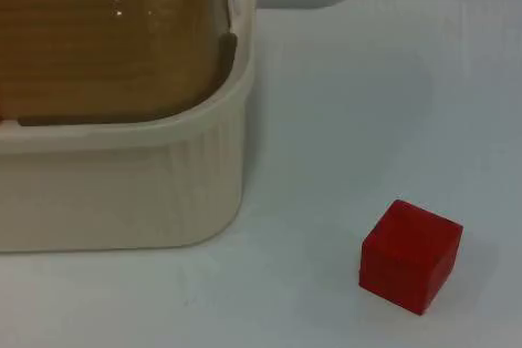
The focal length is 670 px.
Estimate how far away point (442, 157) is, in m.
0.56
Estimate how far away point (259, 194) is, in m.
0.55
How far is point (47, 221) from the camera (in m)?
0.48
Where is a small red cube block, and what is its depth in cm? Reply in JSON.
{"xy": [411, 257], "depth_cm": 43.4}
